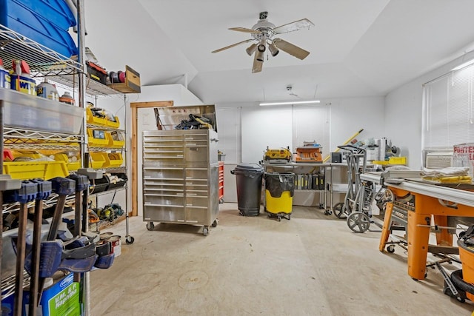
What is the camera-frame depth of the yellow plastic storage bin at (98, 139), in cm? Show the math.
Edge pixels: (87, 135), (110, 135)
Actual span across the line of sight ≈ 25.1 cm
Span in the image = 110 − 87 = 23 px
Focal length ≈ 190 px
Distance = focal length × actual span / span in the image = 190 × 25.1 / 23 = 207.3 cm
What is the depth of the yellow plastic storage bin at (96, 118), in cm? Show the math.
Edge pixels: (86, 117), (106, 117)
Actual span across the line of sight ≈ 21.0 cm
Span in the image = 106 − 86 = 20 px
Distance = focal length × actual span / span in the image = 190 × 21.0 / 20 = 199.5 cm
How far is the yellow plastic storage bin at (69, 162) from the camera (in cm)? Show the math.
Edge pixels: (54, 159), (80, 159)
Actual span across the line of sight ≈ 19.4 cm
Span in the image = 80 − 54 = 26 px
Distance = focal length × actual span / span in the image = 190 × 19.4 / 26 = 141.8 cm
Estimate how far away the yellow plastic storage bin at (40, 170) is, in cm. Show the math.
Edge pixels: (3, 170), (68, 170)
Actual span across the line of sight ≈ 34.8 cm
Span in the image = 68 − 3 = 65 px
Distance = focal length × actual span / span in the image = 190 × 34.8 / 65 = 101.7 cm
